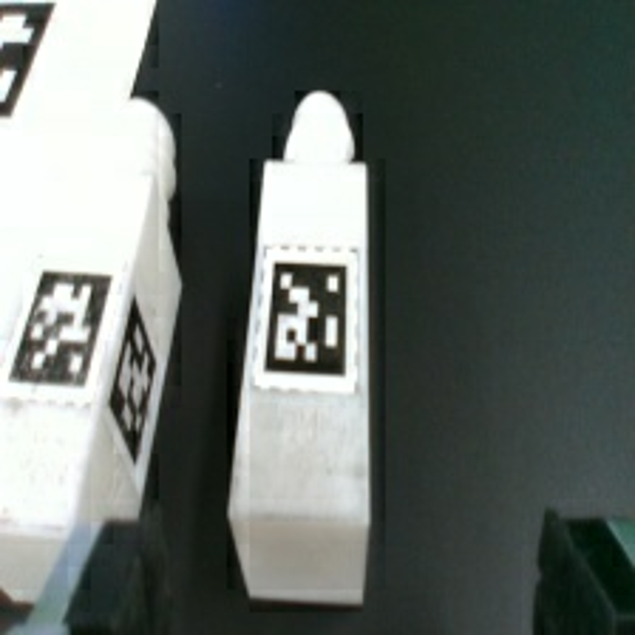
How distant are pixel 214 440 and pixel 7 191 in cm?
10.8

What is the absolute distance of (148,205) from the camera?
129mm

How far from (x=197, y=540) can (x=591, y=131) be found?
170 mm

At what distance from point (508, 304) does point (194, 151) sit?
12.3cm

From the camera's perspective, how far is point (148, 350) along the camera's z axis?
5.19 inches

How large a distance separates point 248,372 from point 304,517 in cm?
2.5

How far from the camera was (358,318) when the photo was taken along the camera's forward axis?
0.371ft

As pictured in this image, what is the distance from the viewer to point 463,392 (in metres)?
0.139

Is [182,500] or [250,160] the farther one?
[250,160]

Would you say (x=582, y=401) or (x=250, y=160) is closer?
(x=582, y=401)

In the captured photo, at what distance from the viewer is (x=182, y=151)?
18.0 cm

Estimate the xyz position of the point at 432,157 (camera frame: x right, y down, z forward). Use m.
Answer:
(0.043, -0.034, 0.176)

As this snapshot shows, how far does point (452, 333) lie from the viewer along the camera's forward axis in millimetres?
147

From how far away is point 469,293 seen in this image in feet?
0.501

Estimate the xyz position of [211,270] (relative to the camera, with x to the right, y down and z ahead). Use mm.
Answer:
(-39, -8, 158)

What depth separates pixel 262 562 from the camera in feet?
0.347

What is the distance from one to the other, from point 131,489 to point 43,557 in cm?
2.4

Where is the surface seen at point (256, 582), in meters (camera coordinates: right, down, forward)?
(-0.016, 0.038, 0.112)

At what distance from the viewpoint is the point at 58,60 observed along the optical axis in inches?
7.93

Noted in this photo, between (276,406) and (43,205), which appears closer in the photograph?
(276,406)

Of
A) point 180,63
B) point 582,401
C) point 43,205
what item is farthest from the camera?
point 180,63

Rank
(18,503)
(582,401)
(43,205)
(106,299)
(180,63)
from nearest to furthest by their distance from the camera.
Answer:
(18,503) < (106,299) < (582,401) < (43,205) < (180,63)

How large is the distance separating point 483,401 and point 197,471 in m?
0.087
